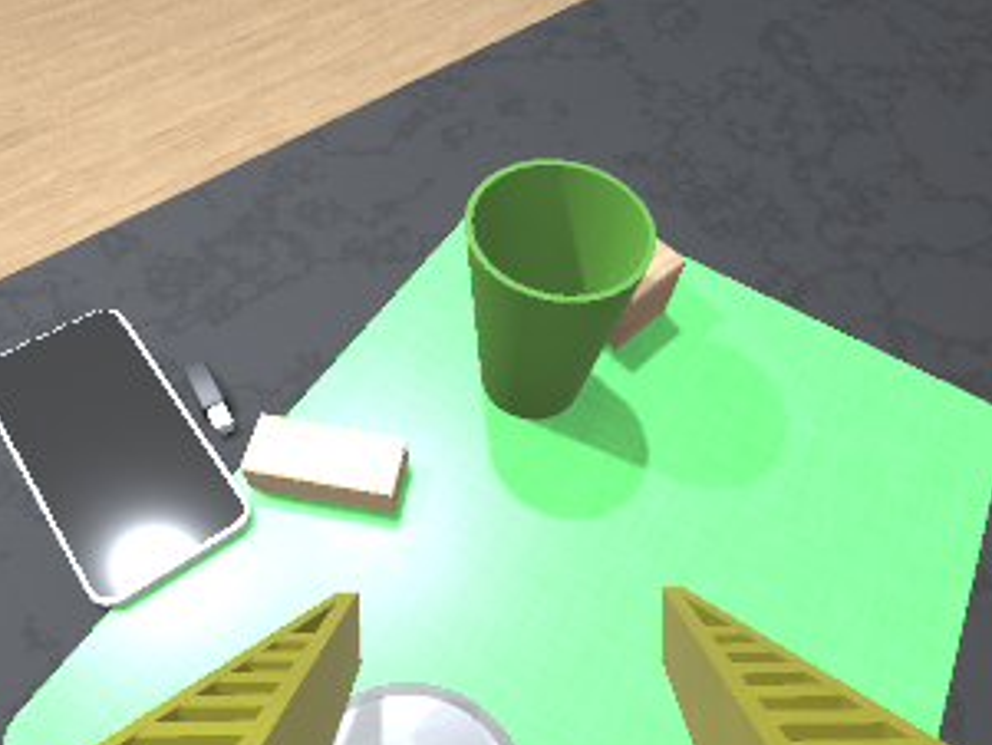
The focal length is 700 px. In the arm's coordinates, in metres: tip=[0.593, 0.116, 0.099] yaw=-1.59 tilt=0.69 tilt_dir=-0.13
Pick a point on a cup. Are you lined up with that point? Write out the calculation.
Cup: at (552, 252)
Where the gripper would land if lowered vertically: (479, 713)
Error right in the image ≈ 0.030 m
Error up in the image ≈ 0.199 m
Image right, in the arm's axes = (cos(yaw), sin(yaw)) = (cos(-1.59), sin(-1.59)) = (-0.019, -1.000)
Image up, in the arm's axes = (-sin(yaw), cos(yaw)) = (1.000, -0.019)
Move = error right × image right + error up × image up = 0.030 × (-0.019, -1.000) + 0.199 × (1.000, -0.019) = (0.198, -0.034) m
Goal = tip + move = (0.593, 0.116) + (0.198, -0.034) = (0.791, 0.082) m
Length of the move = √(0.198² + (-0.034)²) = 0.201 m
Lined up (within 0.02 m)? 0.201 ≥ 0.02, so no
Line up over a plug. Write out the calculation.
Plug: at (209, 397)
Where the gripper would land if lowered vertically: (479, 713)
Error right in the image ≈ -0.133 m
Error up in the image ≈ 0.142 m
Image right, in the arm's axes = (cos(yaw), sin(yaw)) = (cos(-1.59), sin(-1.59)) = (-0.019, -1.000)
Image up, in the arm's axes = (-sin(yaw), cos(yaw)) = (1.000, -0.019)
Move = error right × image right + error up × image up = -0.133 × (-0.019, -1.000) + 0.142 × (1.000, -0.019) = (0.145, 0.130) m
Goal = tip + move = (0.593, 0.116) + (0.145, 0.130) = (0.738, 0.246) m
Length of the move = √(0.145² + 0.130²) = 0.195 m
Lined up before moving (within 0.02 m)? 0.195 ≥ 0.02, so no
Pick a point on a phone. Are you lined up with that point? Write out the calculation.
Phone: at (110, 456)
Where the gripper would land if lowered vertically: (479, 713)
Error right in the image ≈ -0.171 m
Error up in the image ≈ 0.110 m
Image right, in the arm's axes = (cos(yaw), sin(yaw)) = (cos(-1.59), sin(-1.59)) = (-0.019, -1.000)
Image up, in the arm's axes = (-sin(yaw), cos(yaw)) = (1.000, -0.019)
Move = error right × image right + error up × image up = -0.171 × (-0.019, -1.000) + 0.110 × (1.000, -0.019) = (0.113, 0.169) m
Goal = tip + move = (0.593, 0.116) + (0.113, 0.169) = (0.706, 0.285) m
Length of the move = √(0.113² + 0.169²) = 0.203 m
Lined up (within 0.02 m)? 0.203 ≥ 0.02, so no
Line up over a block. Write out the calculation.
Block: at (324, 463)
Where the gripper would land if lowered vertically: (479, 713)
Error right in the image ≈ -0.072 m
Error up in the image ≈ 0.103 m
Image right, in the arm's axes = (cos(yaw), sin(yaw)) = (cos(-1.59), sin(-1.59)) = (-0.019, -1.000)
Image up, in the arm's axes = (-sin(yaw), cos(yaw)) = (1.000, -0.019)
Move = error right × image right + error up × image up = -0.072 × (-0.019, -1.000) + 0.103 × (1.000, -0.019) = (0.104, 0.070) m
Goal = tip + move = (0.593, 0.116) + (0.104, 0.070) = (0.697, 0.186) m
Length of the move = √(0.104² + 0.070²) = 0.125 m
Lined up before moving (within 0.02 m)? 0.125 ≥ 0.02, so no
